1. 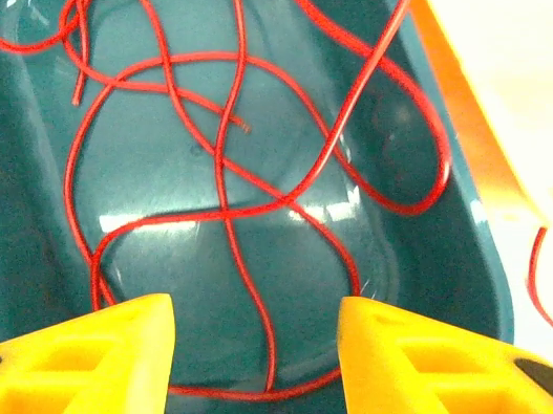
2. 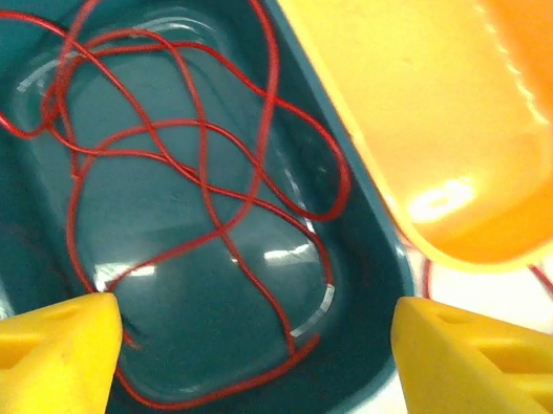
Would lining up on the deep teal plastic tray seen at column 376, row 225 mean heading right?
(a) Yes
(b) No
a
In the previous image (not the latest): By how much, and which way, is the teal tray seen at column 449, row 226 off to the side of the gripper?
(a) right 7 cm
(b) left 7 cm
a
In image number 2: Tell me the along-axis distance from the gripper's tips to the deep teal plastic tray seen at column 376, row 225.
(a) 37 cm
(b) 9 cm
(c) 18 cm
b
